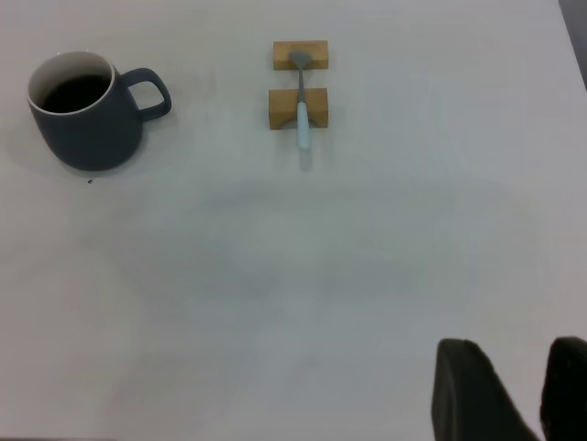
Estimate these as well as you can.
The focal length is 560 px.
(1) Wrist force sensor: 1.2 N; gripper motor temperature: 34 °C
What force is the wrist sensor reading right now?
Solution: The wrist force sensor reads 1.2 N.
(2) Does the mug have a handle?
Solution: Yes, the mug has a handle on its side.
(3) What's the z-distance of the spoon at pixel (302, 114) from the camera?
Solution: Roughly 21.8 inches
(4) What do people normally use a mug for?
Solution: A mug is normally used for drinking beverages such as coffee or tea.
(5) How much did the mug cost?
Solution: I can't tell the mug's price from a photo.
